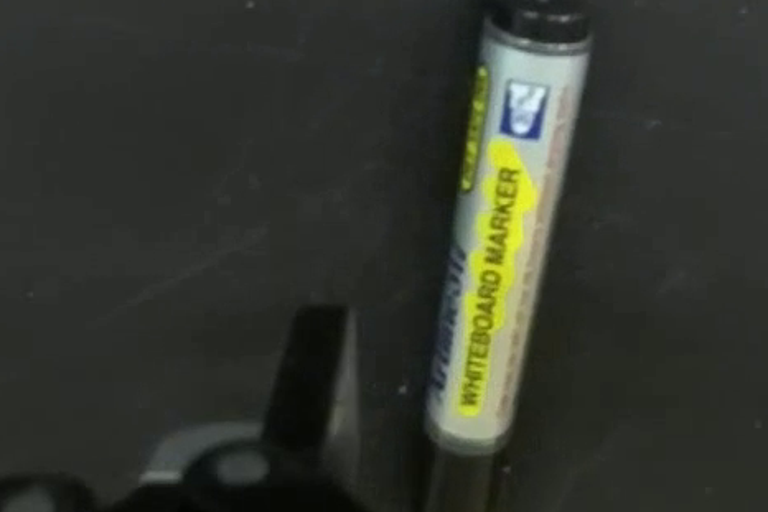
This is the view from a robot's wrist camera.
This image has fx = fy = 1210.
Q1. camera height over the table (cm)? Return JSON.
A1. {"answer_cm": 20.6}

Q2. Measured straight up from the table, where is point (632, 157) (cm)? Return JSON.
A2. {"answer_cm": 0.0}

